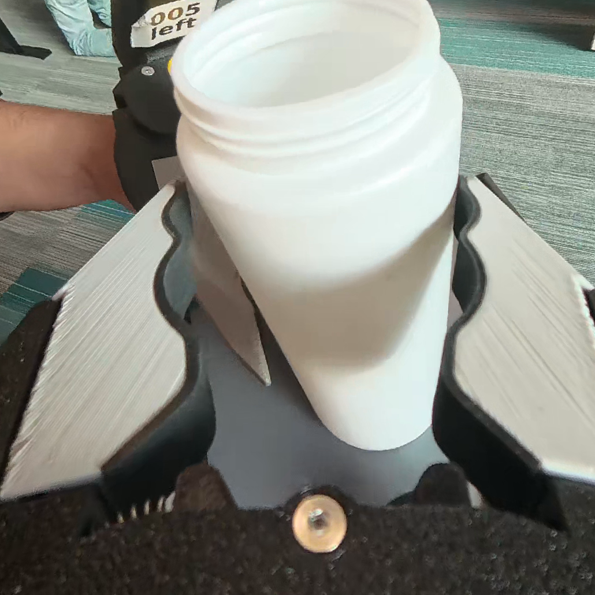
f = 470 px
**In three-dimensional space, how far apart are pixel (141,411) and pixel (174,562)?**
Approximately 0.9 in.

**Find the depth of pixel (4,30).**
Approximately 102.4 in.

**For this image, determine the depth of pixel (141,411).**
Approximately 2.9 in.

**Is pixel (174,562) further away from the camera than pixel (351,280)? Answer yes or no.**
No.

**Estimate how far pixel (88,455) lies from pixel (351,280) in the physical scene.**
Approximately 2.8 in.

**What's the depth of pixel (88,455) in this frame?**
Approximately 2.7 in.

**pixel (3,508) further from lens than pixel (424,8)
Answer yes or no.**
No.

